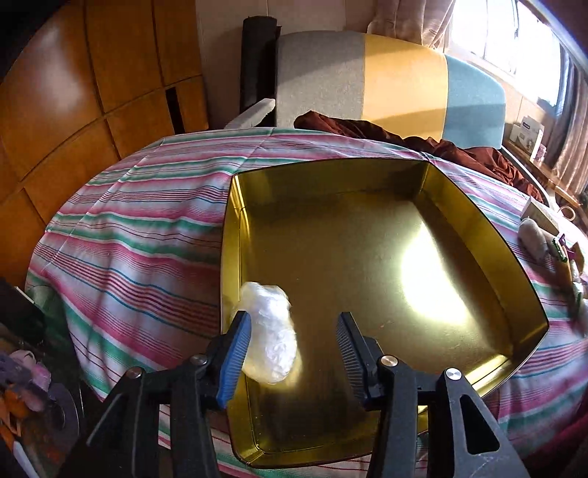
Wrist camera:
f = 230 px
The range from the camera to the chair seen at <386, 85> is 0.669 m.
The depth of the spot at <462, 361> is 0.144 m.
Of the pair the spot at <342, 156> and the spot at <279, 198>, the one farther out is the spot at <342, 156>.
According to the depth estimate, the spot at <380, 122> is 0.784 m from the camera.
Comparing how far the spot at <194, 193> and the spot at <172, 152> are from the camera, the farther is the spot at <172, 152>.
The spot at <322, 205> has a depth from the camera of 0.277 m.
